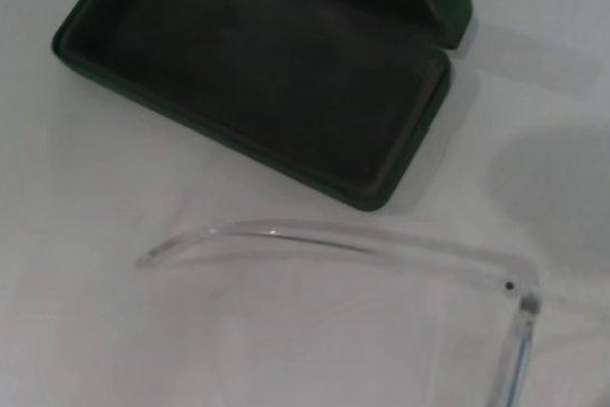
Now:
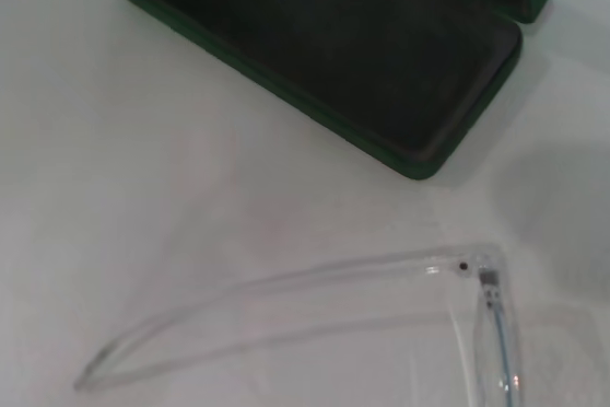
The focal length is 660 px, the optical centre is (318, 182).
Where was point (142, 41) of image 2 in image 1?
[91, 108]
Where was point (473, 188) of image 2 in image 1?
[423, 213]
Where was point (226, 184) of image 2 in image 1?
[187, 239]
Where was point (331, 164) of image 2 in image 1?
[286, 206]
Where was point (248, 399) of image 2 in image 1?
out of view
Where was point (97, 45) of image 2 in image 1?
[48, 118]
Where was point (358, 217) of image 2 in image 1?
[316, 255]
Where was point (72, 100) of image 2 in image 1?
[29, 175]
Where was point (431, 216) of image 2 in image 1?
[386, 244]
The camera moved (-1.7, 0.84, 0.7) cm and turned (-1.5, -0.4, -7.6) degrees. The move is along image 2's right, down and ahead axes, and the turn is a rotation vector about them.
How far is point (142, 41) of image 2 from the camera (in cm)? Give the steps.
Same point in image 1: (91, 108)
Lens distortion: small
Without the rotation = (91, 108) rotated by (1.5, 0.4, 7.6) degrees = (108, 62)
Parallax in x = 108 − 142 = -34 px
Pixels from centre = 108 − 318 = -210 px
Depth = (focal length × move right − pixels from centre × move ahead) / parallax = (660 × (-1.7) − (-210) × 0.7) / (-34) = (-1122 − (-147)) / (-34) = -975 / (-34) = 28.7 cm
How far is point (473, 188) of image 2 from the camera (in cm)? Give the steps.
Same point in image 1: (423, 213)
Lens distortion: small
Without the rotation = (423, 213) rotated by (1.5, 0.4, 7.6) degrees = (424, 210)
Parallax in x = 424 − 473 = -49 px
Pixels from centre = 424 − 318 = 106 px
Depth = (focal length × move right − pixels from centre × move ahead) / parallax = (660 × (-1.7) − 106 × 0.7) / (-49) = (-1122 − 74.2) / (-49) = -1196.2 / (-49) = 24.4 cm
